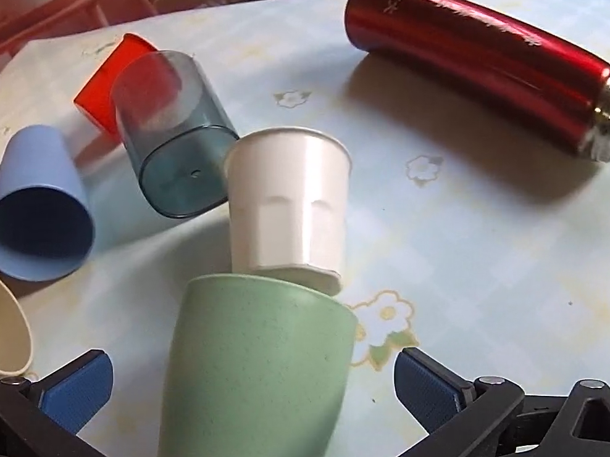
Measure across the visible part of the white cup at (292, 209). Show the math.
True size ≈ 5.2 cm
Opposite edges: (229, 205), (345, 213)
Apparent size = √((345 - 229)² + (213 - 205)²) = 116 px
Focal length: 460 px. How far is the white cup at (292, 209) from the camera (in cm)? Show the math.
Depth = focal length × true size / apparent size = 460 × 5.2 / 116 = 20.6 cm
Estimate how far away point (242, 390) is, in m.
0.14
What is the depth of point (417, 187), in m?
0.24
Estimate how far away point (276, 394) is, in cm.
13.8
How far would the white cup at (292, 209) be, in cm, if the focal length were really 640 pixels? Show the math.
Depth = focal length × true size / apparent size = 640 × 5.2 / 116 = 28.7 cm
